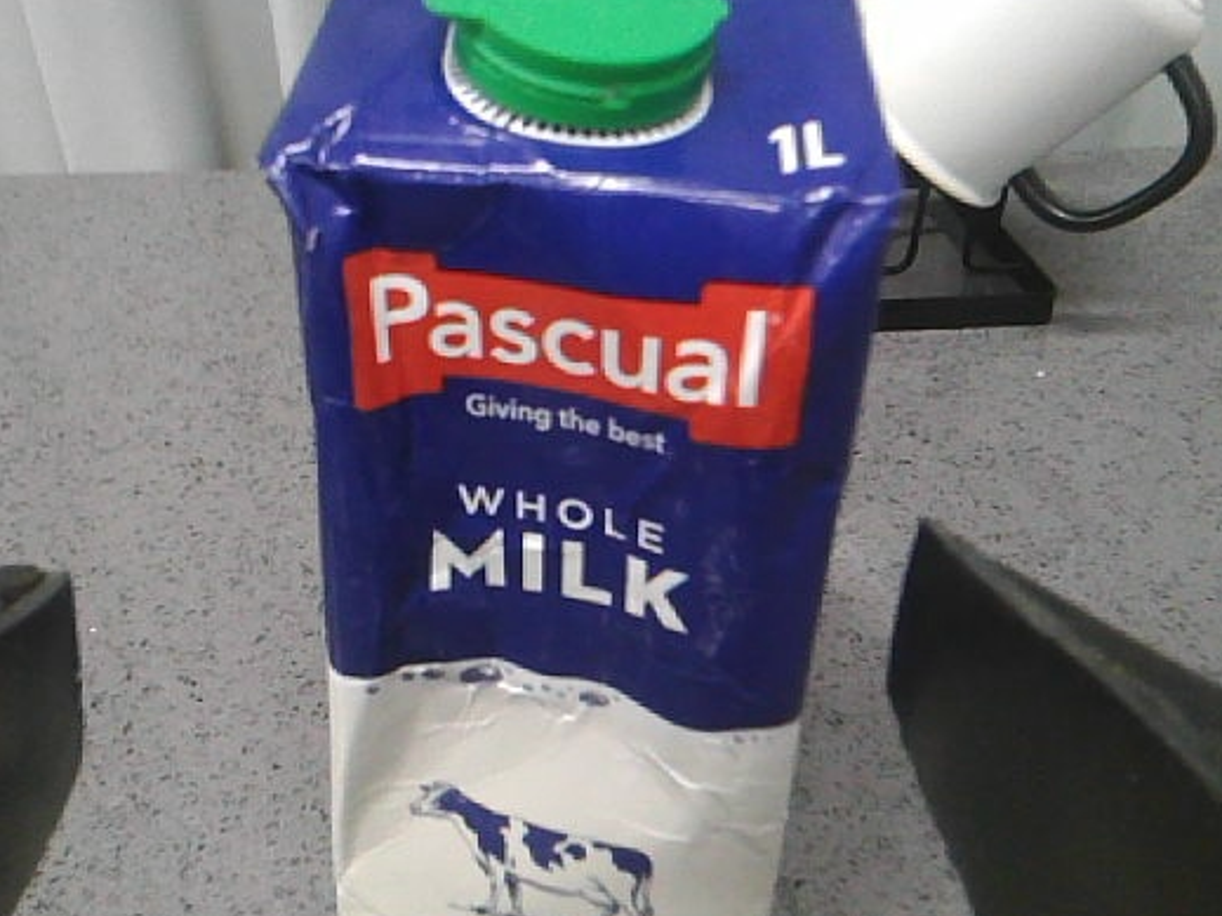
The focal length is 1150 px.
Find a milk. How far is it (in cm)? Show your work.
Position in the image: (582, 450)
Edge pixels: (316, 433), (853, 433)
Size in pixels = 853 - 316 = 537 px
Physical size ~ 6.6 cm
Depth = focal length * physical size / size in pixels = 1150 * 6.6 / 537 = 14.1 cm
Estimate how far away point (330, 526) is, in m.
0.155
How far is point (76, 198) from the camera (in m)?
0.589
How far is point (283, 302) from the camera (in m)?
0.492
